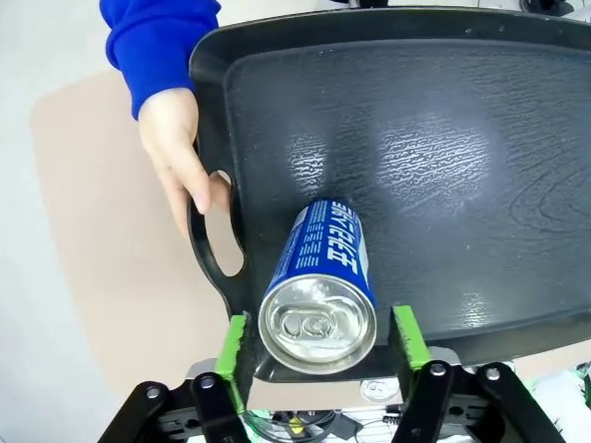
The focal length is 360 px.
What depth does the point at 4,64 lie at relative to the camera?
1.34 meters

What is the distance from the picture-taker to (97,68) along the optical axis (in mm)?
1307

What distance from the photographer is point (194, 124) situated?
245mm

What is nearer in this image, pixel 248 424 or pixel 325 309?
pixel 325 309

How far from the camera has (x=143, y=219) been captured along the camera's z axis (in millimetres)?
510

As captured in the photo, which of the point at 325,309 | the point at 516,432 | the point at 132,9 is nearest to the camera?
the point at 516,432

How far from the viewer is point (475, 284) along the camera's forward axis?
0.29 meters

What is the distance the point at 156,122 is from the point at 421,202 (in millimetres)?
210

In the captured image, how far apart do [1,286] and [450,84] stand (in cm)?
250.2

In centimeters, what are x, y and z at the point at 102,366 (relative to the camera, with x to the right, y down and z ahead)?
(-38.4, 28.6, 60.7)

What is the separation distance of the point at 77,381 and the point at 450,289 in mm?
2310

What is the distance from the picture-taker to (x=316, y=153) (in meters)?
0.28

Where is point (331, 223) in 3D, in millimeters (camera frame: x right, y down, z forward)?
(21, 1, 210)

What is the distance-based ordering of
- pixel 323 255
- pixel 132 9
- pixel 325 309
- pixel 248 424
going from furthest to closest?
pixel 248 424 > pixel 132 9 > pixel 323 255 > pixel 325 309

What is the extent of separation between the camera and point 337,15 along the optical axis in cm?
21.3

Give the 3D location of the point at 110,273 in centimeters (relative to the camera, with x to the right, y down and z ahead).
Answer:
(-30.8, 8.6, 54.3)

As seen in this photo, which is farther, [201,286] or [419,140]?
[201,286]

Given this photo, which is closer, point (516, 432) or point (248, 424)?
point (516, 432)

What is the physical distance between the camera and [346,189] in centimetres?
28.4

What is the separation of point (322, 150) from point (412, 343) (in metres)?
0.19

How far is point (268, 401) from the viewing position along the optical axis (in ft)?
1.90

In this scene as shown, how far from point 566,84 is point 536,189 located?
0.10 m

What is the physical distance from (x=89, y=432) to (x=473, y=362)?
268.4 cm
